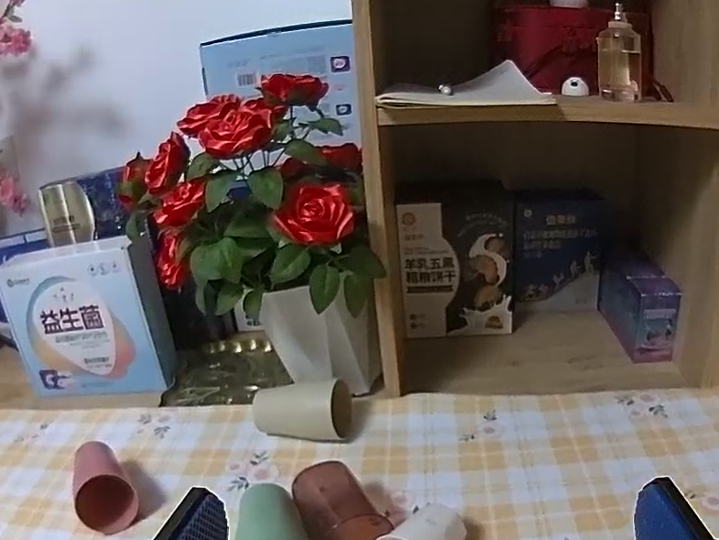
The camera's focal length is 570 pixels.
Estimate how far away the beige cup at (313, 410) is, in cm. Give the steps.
Real span ≈ 11.4 cm
Endpoints: (253, 410), (352, 410)
Span in pixels = 352 − 253 = 99 px
Distance from the camera = focal length × real span / span in pixels = 570 × 11.4 / 99 = 65.6 cm
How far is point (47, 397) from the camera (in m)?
0.79
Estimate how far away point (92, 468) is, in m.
0.49
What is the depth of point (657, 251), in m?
0.81
